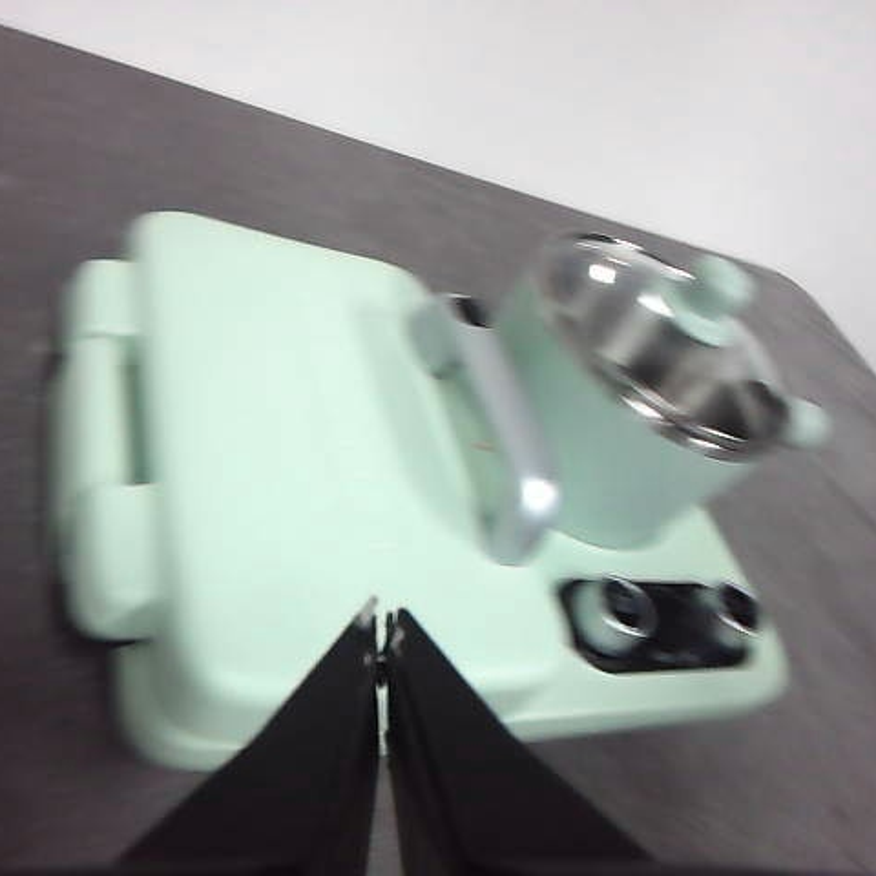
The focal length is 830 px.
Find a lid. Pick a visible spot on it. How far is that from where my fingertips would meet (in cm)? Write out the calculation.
Where the fingertips would meet: at (389, 637), depth ≈ 12.3 cm
Lid: at (654, 327), depth ≈ 42.1 cm
Forward = object depth − fingertip depth = 42.1 − 12.3 = 29.8 cm
Right of the fingertips ≈ 13.7 cm
Down from the fingertips ≈ -8.6 cm
Straight-line distance = √(forward² + right² + down²) = √(29.8² + 13.7² + (-8.6)²) = 33.9 cm
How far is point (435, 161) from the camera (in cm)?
81.0
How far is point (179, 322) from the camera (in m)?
0.35
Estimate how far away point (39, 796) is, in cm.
29.4
